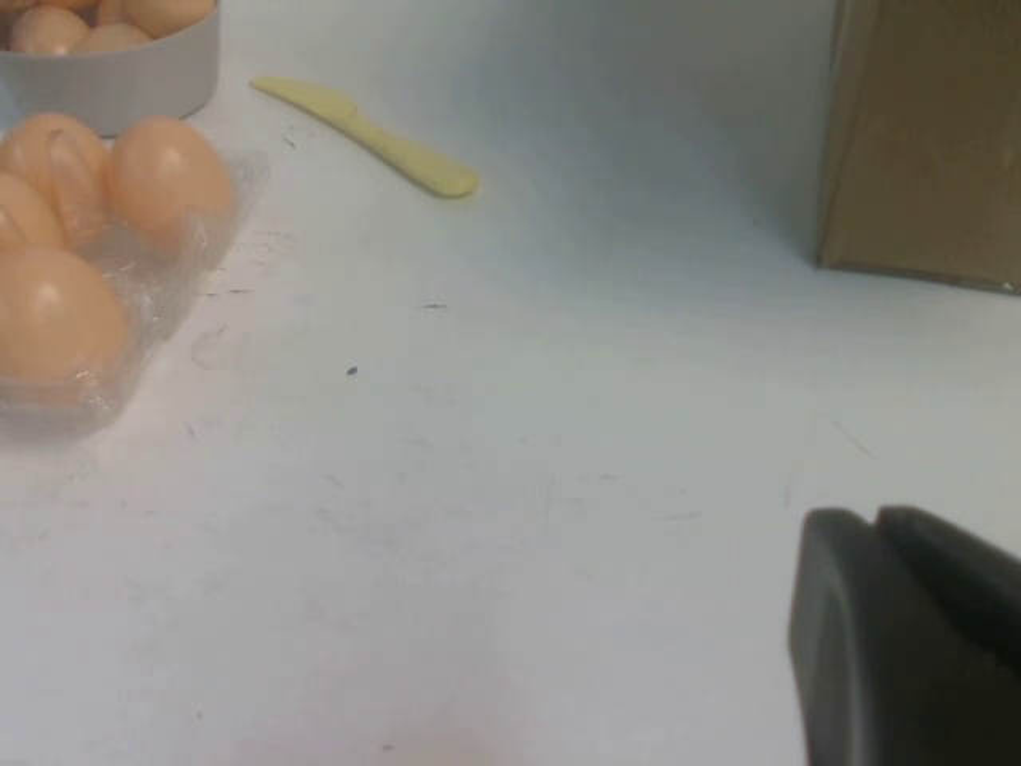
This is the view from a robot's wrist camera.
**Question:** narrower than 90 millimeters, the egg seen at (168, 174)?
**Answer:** yes

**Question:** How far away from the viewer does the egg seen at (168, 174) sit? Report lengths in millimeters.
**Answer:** 373 millimeters

